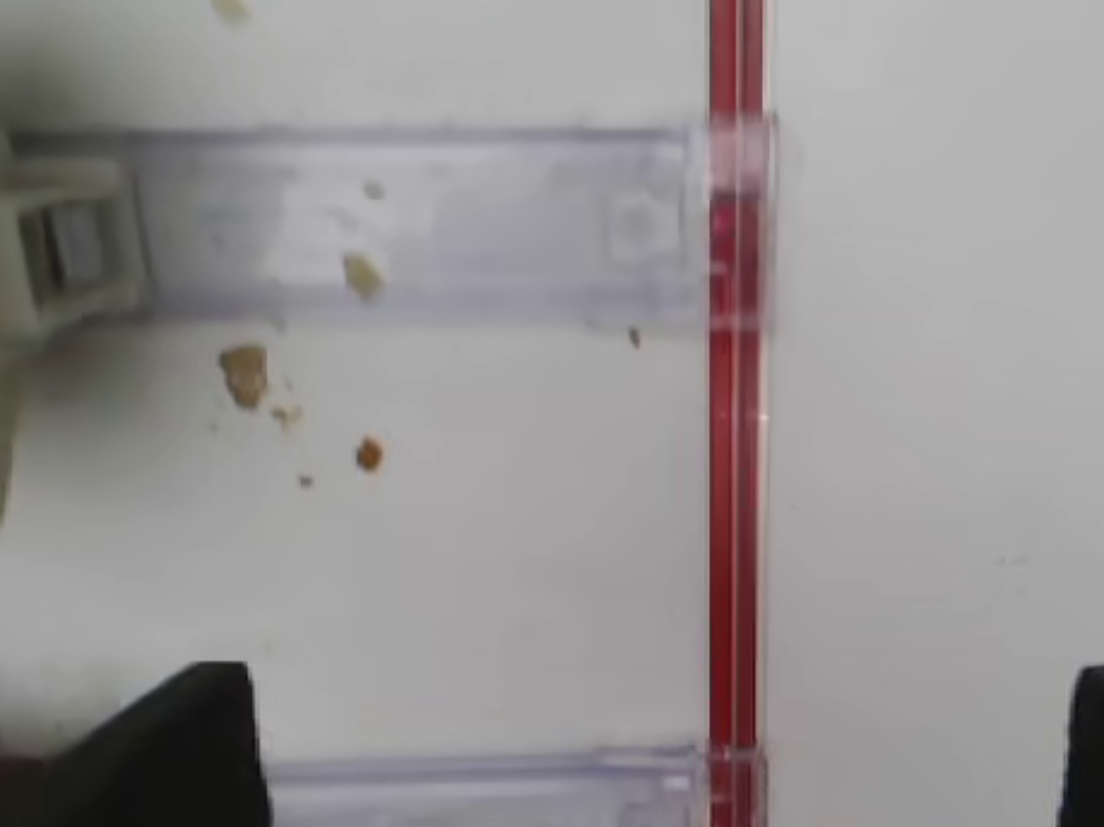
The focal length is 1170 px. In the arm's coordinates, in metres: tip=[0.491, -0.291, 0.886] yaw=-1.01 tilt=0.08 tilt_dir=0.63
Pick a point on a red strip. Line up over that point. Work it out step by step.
Red strip: pixel (732, 371)
Spot straight below the gripper: (664, 419)
Gap right in the picture ≈ 0.013 m
Gap up in the picture ≈ 0.010 m
Picture right, in the arm's axes = (cos(yaw), sin(yaw)) = (cos(-1.01), sin(-1.01)) = (0.532, -0.847)
Picture up, in the arm's axes = (-sin(yaw), cos(yaw)) = (0.847, 0.532)
Move = gap right × picture right + gap up × picture up = 0.013 × (0.532, -0.847) + 0.010 × (0.847, 0.532) = (0.015, -0.006) m
Goal = tip + move = (0.491, -0.291) + (0.015, -0.006) = (0.506, -0.297) m
Length of the move = √(0.015² + (-0.006)²) = 0.016 m
Lined up before the move (within 0.02 m)? 0.016 < 0.02, so yes
